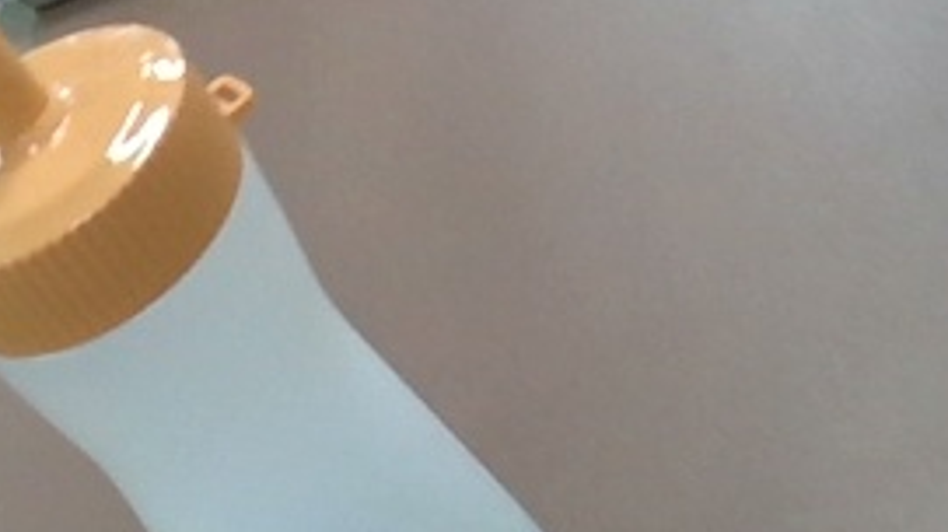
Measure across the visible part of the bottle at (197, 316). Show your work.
Real size ≈ 4.8 cm
Opposite edges: (59, 431), (296, 235)
Size in pixels = √((296 - 59)² + (431 - 235)²) = 308 px
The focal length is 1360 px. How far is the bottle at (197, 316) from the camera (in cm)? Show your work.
Distance from the camera = focal length · real size / size in pixels = 1360 · 4.8 / 308 = 21.2 cm
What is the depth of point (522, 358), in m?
0.344
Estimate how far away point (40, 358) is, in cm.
19.5
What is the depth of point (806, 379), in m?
0.301
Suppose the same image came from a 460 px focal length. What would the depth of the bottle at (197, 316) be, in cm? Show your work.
Distance from the camera = focal length · real size / size in pixels = 460 · 4.8 / 308 = 7.2 cm
